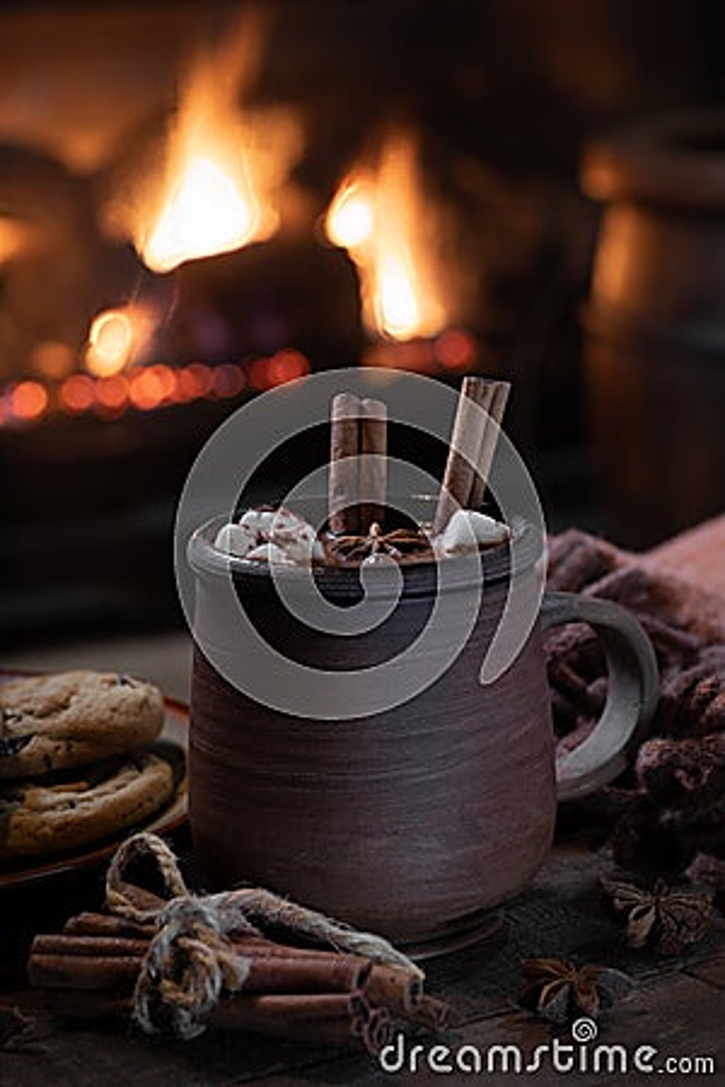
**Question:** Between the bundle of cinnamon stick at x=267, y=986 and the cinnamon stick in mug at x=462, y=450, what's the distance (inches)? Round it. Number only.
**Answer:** 6

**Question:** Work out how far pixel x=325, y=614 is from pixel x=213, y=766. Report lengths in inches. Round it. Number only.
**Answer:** 2

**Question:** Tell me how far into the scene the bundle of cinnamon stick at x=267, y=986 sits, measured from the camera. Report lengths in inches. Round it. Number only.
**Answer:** 29

